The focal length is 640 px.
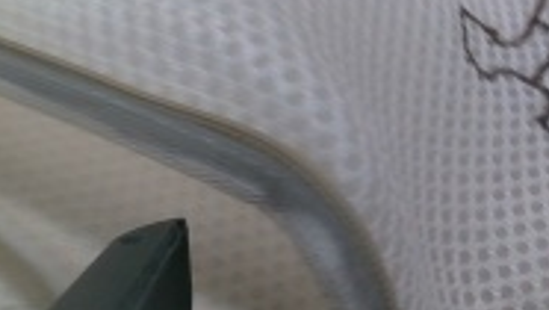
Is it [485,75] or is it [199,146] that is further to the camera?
[485,75]

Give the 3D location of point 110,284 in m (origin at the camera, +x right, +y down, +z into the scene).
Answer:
(-0.020, 0.016, 0.079)

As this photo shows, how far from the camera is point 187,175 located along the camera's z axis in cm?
12.3

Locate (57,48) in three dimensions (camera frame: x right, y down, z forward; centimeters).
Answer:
(-3.7, -1.8, 11.5)

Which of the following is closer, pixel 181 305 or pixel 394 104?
pixel 181 305

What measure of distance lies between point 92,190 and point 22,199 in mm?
13

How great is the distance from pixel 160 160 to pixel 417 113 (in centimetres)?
5.9

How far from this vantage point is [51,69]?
116 millimetres

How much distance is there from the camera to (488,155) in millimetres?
146

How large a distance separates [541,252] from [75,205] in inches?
3.58

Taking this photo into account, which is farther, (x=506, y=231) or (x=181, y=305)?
(x=506, y=231)

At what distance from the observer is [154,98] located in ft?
0.34

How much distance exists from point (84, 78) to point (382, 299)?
6.2 centimetres

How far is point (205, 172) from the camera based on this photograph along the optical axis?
115 millimetres

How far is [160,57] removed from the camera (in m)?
0.11

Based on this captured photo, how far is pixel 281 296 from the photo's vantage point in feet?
0.36

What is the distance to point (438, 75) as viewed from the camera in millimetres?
156

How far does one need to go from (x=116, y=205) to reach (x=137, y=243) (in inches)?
1.37

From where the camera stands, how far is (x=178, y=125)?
0.11 metres

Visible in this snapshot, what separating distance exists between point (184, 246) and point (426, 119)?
0.243 feet

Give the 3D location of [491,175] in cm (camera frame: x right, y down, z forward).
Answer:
(4.9, 0.5, 14.2)
